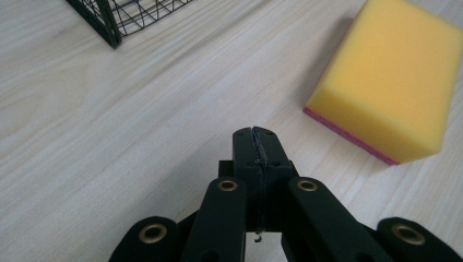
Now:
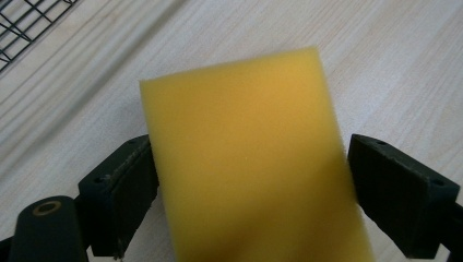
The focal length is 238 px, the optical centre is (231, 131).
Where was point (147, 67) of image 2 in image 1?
[263, 18]
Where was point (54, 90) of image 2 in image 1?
[206, 22]
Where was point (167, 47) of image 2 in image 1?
[274, 10]
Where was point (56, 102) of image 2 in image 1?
[207, 29]
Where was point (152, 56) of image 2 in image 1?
[265, 13]
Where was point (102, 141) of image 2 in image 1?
[235, 52]
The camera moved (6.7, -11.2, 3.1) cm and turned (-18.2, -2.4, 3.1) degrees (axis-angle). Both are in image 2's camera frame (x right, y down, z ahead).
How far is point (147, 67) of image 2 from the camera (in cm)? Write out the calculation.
Match in image 1: (263, 18)
Lens distortion: small
Corrected for the turn = (263, 18) rotated by (18.2, 2.4, -3.1) degrees = (272, -100)
Disparity in y = -100 - 67 = -167 px
Pixels from centre = -100 - 131 = -231 px
Depth = (focal length * move down - pixels from centre * move ahead) / disparity = (238 * (-11.2) - (-231) * 3.1) / (-167) = (-2665.6 - (-716.1)) / (-167) = -1949.5 / (-167) = 11.7 cm
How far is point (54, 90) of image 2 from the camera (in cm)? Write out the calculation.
Match in image 1: (206, 22)
Lens distortion: small
Corrected for the turn = (206, 22) rotated by (18.2, 2.4, -3.1) degrees = (202, -87)
Disparity in y = -87 - 90 = -177 px
Pixels from centre = -87 - 131 = -218 px
Depth = (focal length * move down - pixels from centre * move ahead) / disparity = (238 * (-11.2) - (-218) * 3.1) / (-177) = (-2665.6 - (-675.8)) / (-177) = -1989.8 / (-177) = 11.2 cm
